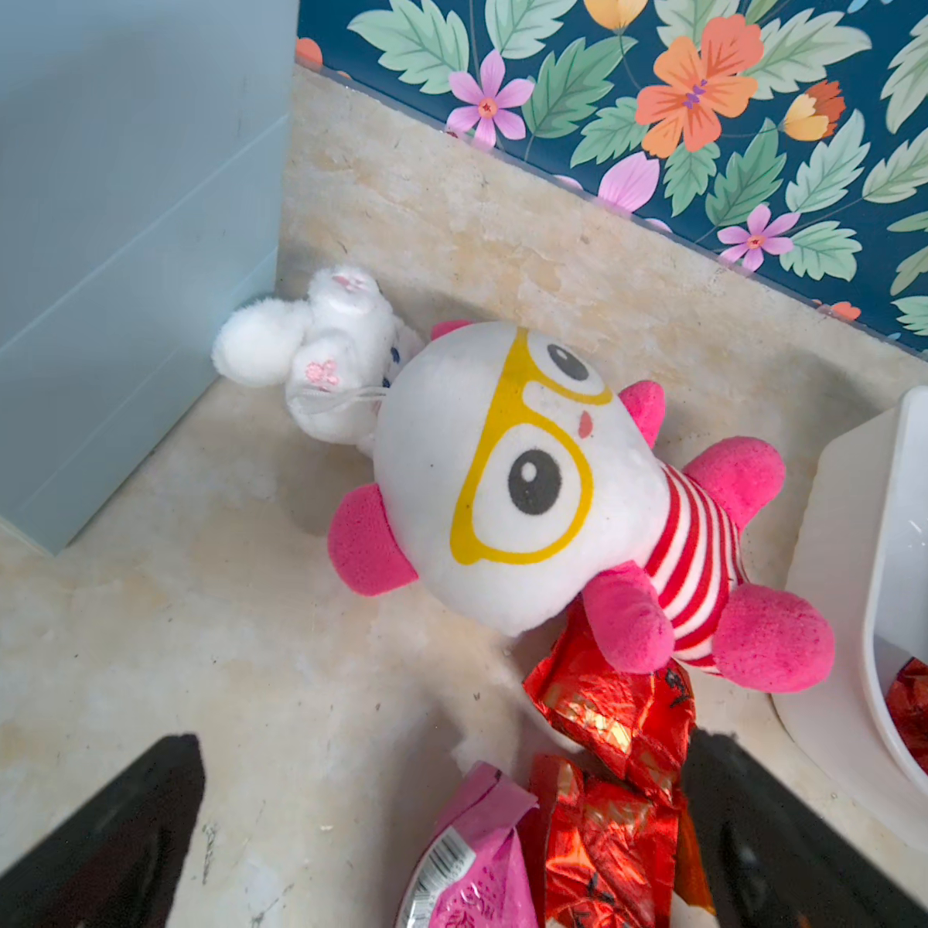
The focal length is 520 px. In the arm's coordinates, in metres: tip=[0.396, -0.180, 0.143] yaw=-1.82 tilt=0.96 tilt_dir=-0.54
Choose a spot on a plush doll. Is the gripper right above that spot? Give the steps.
Plush doll: pixel (540, 482)
Going straight down, the gripper lands at: (333, 740)
Error right in the picture ≈ 0.050 m
Error up in the picture ≈ 0.077 m
Picture right, in the arm's axes = (cos(yaw), sin(yaw)) = (cos(-1.82), sin(-1.82)) = (-0.247, -0.969)
Picture up, in the arm's axes = (-sin(yaw), cos(yaw)) = (0.969, -0.247)
Move = error right × picture right + error up × picture up = 0.050 × (-0.247, -0.969) + 0.077 × (0.969, -0.247) = (0.062, -0.067) m
Goal = tip + move = (0.396, -0.180) + (0.062, -0.067) = (0.458, -0.247) m
Distance to move = √(0.062² + (-0.067)²) = 0.091 m
Lined up (within 0.02 m)? 0.091 ≥ 0.02, so no
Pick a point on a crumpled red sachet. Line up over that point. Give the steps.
Crumpled red sachet: pixel (612, 707)
Going straight down, the gripper lands at: (333, 740)
Error right in the picture ≈ 0.109 m
Error up in the picture ≈ 0.010 m
Picture right, in the arm's axes = (cos(yaw), sin(yaw)) = (cos(-1.82), sin(-1.82)) = (-0.247, -0.969)
Picture up, in the arm's axes = (-sin(yaw), cos(yaw)) = (0.969, -0.247)
Move = error right × picture right + error up × picture up = 0.109 × (-0.247, -0.969) + 0.010 × (0.969, -0.247) = (-0.017, -0.108) m
Goal = tip + move = (0.396, -0.180) + (-0.017, -0.108) = (0.379, -0.288) m
Distance to move = √((-0.017)² + (-0.108)²) = 0.109 m
Already lined up (within 0.02 m)? 0.109 ≥ 0.02, so no
